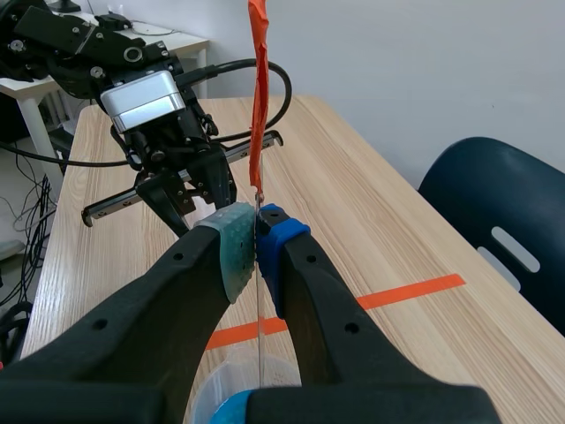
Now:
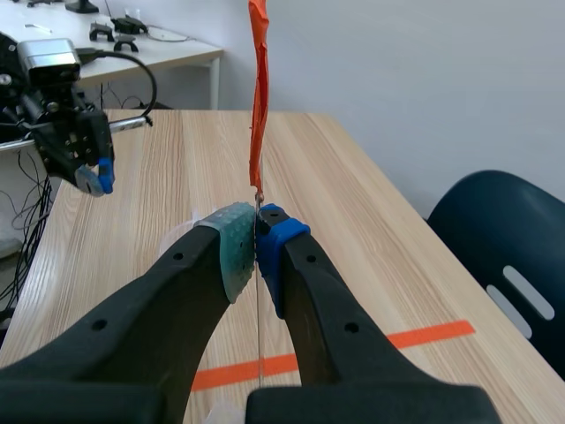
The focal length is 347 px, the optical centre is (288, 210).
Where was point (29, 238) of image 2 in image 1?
[32, 239]
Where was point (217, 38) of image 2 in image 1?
[203, 29]
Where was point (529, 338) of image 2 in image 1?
[519, 291]
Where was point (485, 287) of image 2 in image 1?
[477, 248]
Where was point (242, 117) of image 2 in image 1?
[233, 104]
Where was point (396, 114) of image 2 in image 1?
[383, 92]
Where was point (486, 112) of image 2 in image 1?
[469, 84]
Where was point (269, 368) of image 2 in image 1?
[278, 326]
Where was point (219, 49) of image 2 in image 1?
[205, 40]
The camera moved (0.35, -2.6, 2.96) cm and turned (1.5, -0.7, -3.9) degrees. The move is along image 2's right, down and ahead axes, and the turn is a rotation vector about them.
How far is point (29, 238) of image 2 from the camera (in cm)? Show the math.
Same point in image 1: (32, 239)
Lens distortion: small
Corrected for the turn = (32, 239) rotated by (-1.5, 0.7, 3.9) degrees = (36, 231)
Parallax in x = 36 - 29 = 7 px, too small to triangulate
Depth by eye ≈ 117.6 cm
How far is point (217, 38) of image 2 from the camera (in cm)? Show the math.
Same point in image 1: (203, 29)
Lens distortion: small
Corrected for the turn = (203, 29) rotated by (-1.5, 0.7, 3.9) degrees = (221, 36)
Parallax in x = 221 - 217 = 4 px, too small to triangulate
Depth by eye ≈ 126.6 cm
